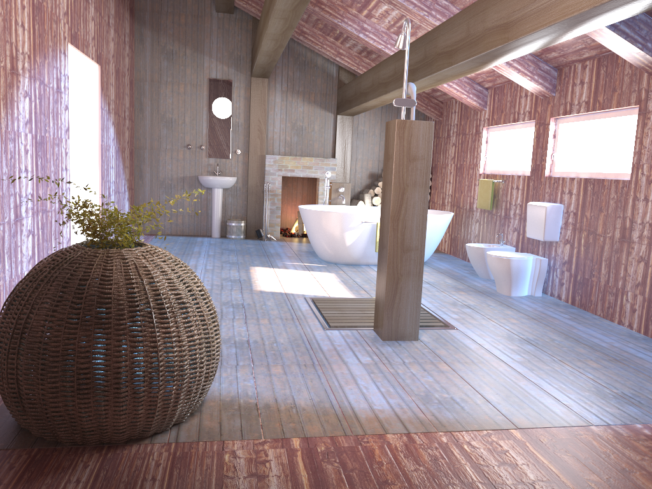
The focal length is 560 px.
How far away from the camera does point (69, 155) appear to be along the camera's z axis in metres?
5.14

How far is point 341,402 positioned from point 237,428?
0.56 metres

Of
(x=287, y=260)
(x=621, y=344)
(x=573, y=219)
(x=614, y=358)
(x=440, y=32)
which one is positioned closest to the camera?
(x=614, y=358)

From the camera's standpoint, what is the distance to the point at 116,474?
206cm

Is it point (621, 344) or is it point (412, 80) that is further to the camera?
point (412, 80)

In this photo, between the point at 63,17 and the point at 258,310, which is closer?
the point at 258,310

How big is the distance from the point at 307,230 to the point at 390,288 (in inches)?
125

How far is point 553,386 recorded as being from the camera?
314 centimetres

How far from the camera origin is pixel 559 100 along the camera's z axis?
5.48 m

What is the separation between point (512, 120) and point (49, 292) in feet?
18.0

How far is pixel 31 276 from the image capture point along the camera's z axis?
234cm

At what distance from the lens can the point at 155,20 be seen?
834 centimetres

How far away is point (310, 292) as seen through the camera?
521cm

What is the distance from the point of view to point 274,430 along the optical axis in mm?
2462

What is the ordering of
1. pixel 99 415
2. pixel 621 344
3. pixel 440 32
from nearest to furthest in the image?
1. pixel 99 415
2. pixel 621 344
3. pixel 440 32

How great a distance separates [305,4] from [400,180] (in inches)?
74.7

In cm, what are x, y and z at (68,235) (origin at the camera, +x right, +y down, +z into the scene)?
(-236, -8, 518)

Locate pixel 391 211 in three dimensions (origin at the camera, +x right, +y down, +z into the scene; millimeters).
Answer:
(429, -220, 3715)

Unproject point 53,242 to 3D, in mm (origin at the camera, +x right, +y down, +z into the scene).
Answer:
(-2293, -13, 4757)

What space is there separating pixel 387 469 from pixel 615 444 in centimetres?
108

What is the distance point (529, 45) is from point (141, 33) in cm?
649

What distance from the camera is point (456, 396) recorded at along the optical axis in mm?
2939

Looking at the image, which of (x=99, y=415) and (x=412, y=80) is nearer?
(x=99, y=415)
